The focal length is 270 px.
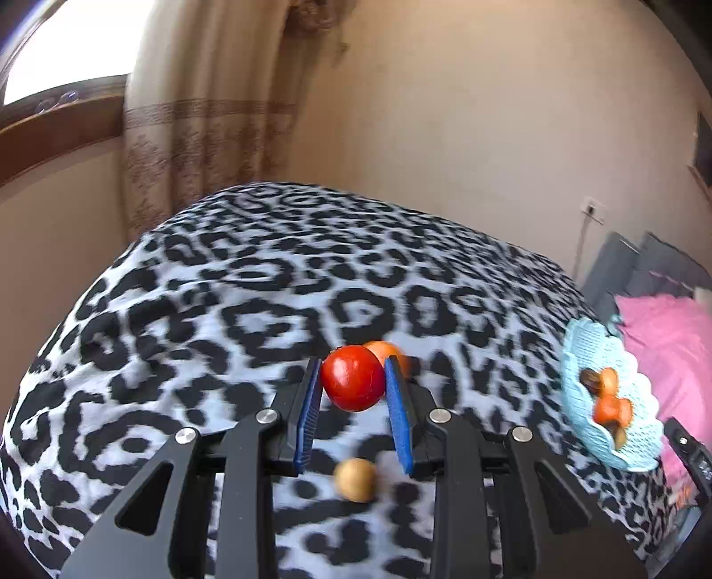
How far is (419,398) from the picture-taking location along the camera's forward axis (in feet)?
0.30

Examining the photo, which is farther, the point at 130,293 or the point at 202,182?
the point at 202,182

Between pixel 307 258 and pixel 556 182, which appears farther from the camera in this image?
pixel 556 182

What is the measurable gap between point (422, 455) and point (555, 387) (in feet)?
0.90

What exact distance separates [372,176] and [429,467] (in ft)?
4.08

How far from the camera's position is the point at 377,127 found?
1.03 metres

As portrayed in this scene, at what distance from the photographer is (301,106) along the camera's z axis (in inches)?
40.92

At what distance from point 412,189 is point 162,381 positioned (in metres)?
1.20

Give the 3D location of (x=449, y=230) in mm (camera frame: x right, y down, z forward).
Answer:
(179, -116, 475)

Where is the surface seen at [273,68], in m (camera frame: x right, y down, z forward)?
(-0.275, -0.777, 0.676)

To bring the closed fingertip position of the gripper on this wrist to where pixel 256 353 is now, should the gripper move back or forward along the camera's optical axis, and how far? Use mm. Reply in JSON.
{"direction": "forward", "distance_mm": 71}

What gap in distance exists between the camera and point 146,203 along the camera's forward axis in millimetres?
504

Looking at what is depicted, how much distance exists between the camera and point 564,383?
0.21 metres

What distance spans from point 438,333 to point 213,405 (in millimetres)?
212

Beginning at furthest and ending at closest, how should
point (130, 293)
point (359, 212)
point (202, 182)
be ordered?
point (202, 182)
point (359, 212)
point (130, 293)

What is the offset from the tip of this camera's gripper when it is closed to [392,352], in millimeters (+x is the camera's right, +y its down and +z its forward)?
(29, 7, 64)

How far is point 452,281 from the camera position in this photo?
1.115 ft

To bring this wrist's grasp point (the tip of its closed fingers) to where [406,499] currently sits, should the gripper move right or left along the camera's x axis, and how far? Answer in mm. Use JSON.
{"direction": "right", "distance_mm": 35}

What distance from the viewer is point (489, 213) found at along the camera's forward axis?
1109mm

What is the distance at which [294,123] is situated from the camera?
3.568ft

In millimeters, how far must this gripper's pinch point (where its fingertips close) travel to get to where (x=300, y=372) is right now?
81

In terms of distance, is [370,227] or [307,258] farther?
[370,227]

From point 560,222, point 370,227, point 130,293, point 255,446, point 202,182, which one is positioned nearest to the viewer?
point 255,446

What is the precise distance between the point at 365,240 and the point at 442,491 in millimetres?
342

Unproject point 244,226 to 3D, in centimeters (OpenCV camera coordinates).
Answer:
(-14.0, -8.8, 33.0)

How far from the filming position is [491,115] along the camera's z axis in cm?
87.6

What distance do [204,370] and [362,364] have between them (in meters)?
0.13
